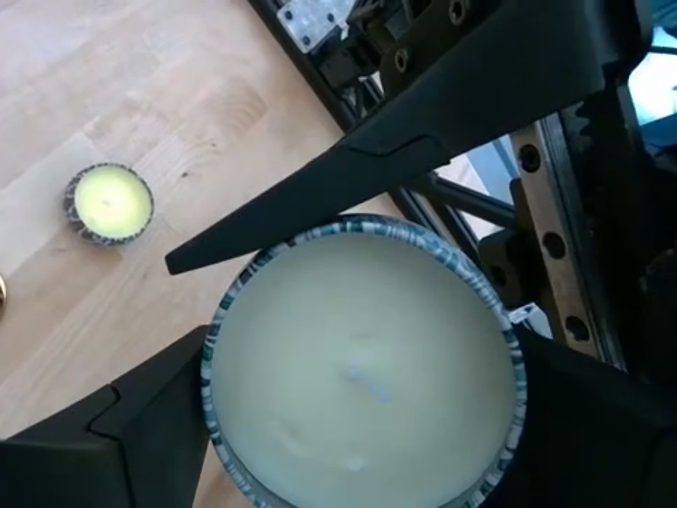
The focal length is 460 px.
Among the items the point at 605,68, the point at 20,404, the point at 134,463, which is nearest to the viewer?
the point at 134,463

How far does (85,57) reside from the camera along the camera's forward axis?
367 mm

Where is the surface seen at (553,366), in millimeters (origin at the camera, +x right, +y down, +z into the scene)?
(37, 20, 82)

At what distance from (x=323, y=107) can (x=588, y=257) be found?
0.462 metres

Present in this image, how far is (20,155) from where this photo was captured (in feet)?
1.070

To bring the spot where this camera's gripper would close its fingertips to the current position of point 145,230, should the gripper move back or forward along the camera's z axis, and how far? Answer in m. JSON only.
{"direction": "forward", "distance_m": 0.270}

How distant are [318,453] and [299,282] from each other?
0.119ft

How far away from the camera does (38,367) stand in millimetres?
314

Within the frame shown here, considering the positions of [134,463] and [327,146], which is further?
[327,146]

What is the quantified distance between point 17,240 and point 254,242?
12.17 inches

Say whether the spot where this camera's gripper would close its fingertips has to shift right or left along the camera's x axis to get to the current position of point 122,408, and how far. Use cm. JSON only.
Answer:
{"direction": "left", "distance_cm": 3.4}

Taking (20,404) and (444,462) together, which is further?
(20,404)

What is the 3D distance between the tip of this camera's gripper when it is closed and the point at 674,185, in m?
0.084

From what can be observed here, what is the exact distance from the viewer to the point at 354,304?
0.085 metres

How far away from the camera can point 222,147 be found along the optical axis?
1.446 feet

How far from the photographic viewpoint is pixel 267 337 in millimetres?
86

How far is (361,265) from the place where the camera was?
0.083m

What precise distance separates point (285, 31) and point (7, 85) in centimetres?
28.1

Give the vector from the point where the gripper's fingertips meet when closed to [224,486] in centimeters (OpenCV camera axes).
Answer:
(-10.2, 18.4, 28.1)

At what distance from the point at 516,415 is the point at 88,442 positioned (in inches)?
2.74

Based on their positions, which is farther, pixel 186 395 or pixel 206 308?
pixel 206 308

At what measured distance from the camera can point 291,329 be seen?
0.283 feet

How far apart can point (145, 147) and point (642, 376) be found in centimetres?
38.7

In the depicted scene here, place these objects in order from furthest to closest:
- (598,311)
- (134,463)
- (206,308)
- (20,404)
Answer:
(206,308) > (20,404) > (598,311) > (134,463)

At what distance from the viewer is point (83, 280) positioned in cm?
34.3

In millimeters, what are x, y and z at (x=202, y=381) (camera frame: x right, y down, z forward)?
(-26, 24, 85)

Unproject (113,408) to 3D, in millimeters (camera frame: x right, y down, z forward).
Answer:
(-33, 22, 64)
